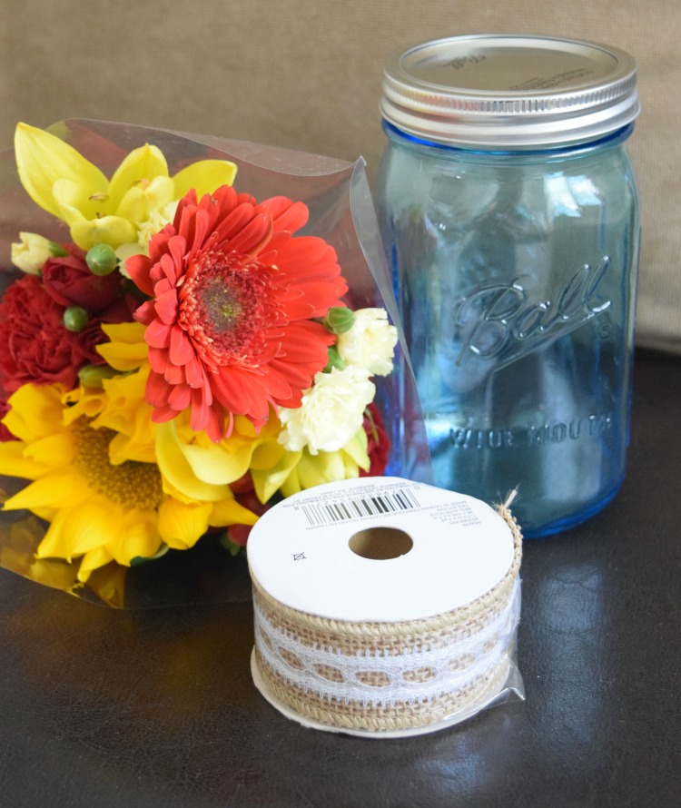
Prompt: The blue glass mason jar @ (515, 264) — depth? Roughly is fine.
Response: Approximately 58 centimetres.

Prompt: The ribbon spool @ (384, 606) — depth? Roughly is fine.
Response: Approximately 49 centimetres.

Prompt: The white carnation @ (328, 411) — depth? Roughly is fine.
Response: Approximately 54 centimetres.

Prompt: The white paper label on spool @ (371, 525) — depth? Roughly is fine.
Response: Approximately 53 centimetres.

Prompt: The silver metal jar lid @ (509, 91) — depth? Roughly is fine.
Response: Approximately 55 centimetres.

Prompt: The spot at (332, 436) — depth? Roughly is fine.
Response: Approximately 55 centimetres.

